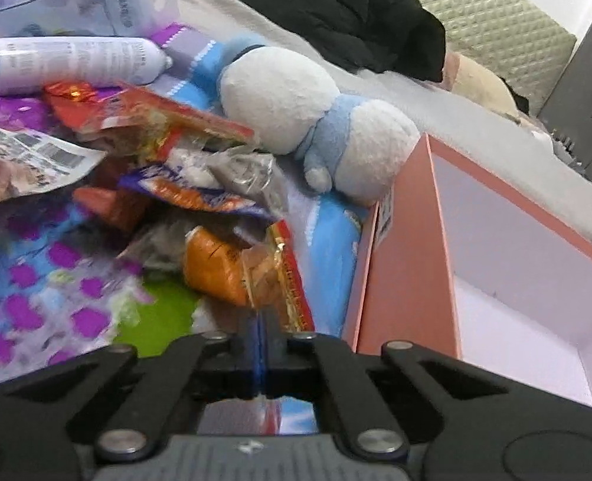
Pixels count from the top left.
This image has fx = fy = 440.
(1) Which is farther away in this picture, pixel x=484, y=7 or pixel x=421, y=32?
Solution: pixel x=484, y=7
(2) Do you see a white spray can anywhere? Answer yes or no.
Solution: yes
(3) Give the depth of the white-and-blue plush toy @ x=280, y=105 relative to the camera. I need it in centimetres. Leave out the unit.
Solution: 42.1
